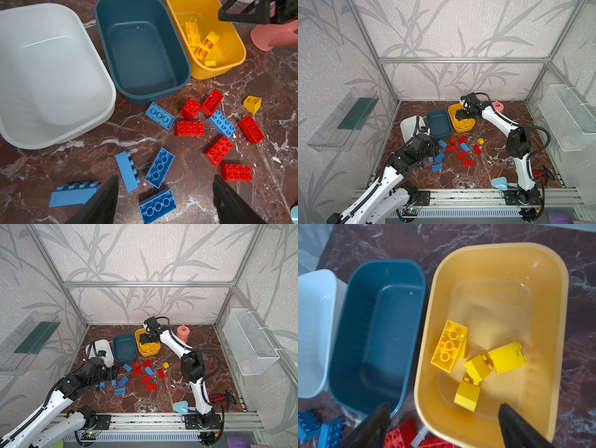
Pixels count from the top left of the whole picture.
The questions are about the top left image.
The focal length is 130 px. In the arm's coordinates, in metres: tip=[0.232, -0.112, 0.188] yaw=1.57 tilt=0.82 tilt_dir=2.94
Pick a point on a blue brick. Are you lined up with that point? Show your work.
Blue brick: at (157, 206)
Going straight down, the gripper lands at: (145, 168)
Gap right in the picture ≈ 0.024 m
Gap up in the picture ≈ -0.062 m
Picture right, in the arm's axes = (cos(yaw), sin(yaw)) = (cos(1.57), sin(1.57)) = (0.001, 1.000)
Picture up, in the arm's axes = (-sin(yaw), cos(yaw)) = (-1.000, 0.001)
Move = gap right × picture right + gap up × picture up = 0.024 × (0.001, 1.000) + (-0.062) × (-1.000, 0.001) = (0.062, 0.024) m
New position = tip + move = (0.232, -0.112) + (0.062, 0.024) = (0.294, -0.088) m
Length of the move = √(0.062² + 0.024²) = 0.066 m
Lined up (within 0.02 m)? 0.066 ≥ 0.02, so no
